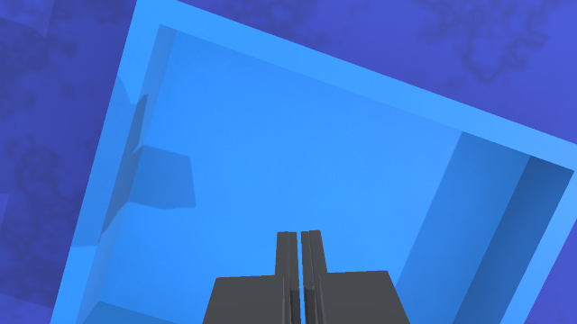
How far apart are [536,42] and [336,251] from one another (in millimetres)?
99

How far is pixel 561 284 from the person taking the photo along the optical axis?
7.19 inches

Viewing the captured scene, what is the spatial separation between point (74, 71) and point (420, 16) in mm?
116

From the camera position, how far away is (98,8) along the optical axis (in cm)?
15.6

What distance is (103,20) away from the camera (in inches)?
6.18

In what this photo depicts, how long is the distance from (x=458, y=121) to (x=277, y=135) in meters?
0.06

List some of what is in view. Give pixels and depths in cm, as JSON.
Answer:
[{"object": "tray", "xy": [299, 165], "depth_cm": 16.6}]

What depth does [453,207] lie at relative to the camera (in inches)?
6.75

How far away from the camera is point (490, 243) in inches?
6.85

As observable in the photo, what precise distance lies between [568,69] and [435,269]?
83mm

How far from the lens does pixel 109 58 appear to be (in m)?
0.16

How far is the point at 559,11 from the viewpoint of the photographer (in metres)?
0.16

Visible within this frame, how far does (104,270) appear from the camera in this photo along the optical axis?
16.7 cm

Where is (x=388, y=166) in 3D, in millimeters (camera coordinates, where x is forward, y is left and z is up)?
(167, -35, -1)

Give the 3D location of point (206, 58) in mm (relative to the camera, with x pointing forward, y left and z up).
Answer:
(158, 27, 34)
